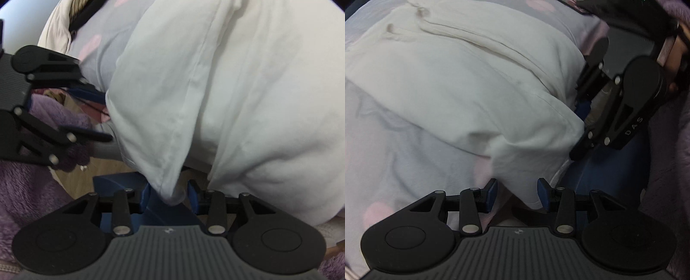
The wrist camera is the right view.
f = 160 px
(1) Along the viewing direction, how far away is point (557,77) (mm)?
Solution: 188
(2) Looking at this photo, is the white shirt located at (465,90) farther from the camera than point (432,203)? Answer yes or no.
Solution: Yes
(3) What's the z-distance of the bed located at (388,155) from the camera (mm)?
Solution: 135
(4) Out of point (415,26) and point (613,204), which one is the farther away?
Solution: point (415,26)
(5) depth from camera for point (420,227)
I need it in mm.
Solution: 53
